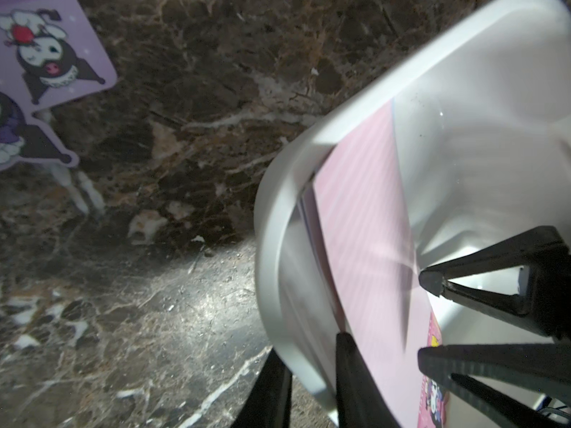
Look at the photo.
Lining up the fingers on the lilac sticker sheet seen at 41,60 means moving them 9 centimetres left and 9 centimetres up.
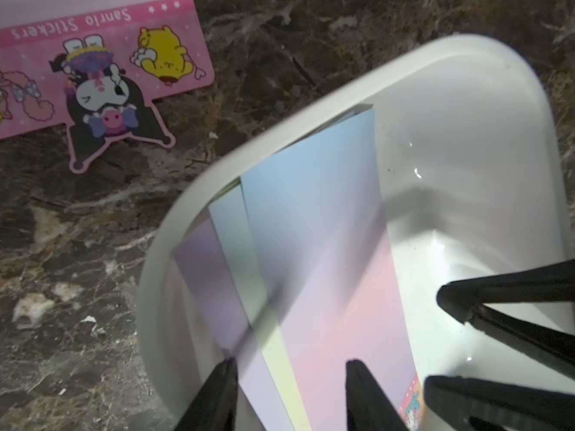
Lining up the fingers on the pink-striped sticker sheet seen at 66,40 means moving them 9 centimetres left and 9 centimetres up.
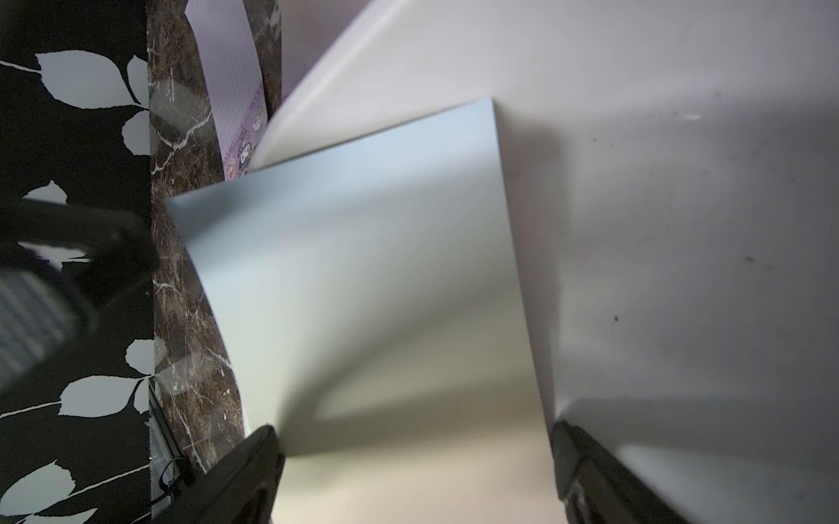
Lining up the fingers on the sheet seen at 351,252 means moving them 2 centimetres left and 6 centimetres up.
